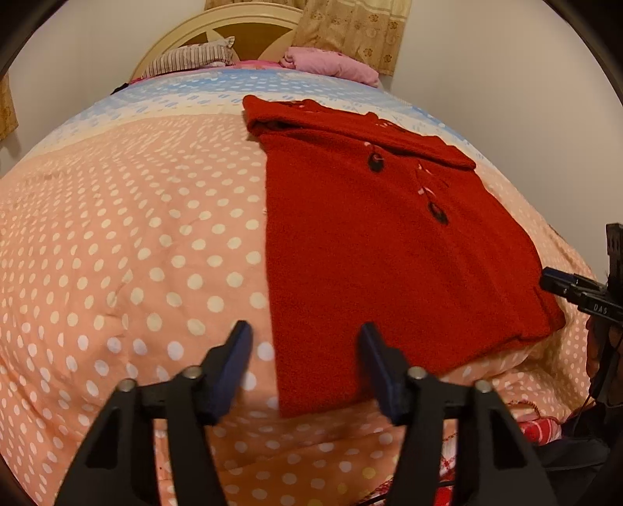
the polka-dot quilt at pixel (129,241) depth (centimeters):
13
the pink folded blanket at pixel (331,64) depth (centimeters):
98
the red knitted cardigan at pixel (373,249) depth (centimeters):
15
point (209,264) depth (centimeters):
13
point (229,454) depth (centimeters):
8
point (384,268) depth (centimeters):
15
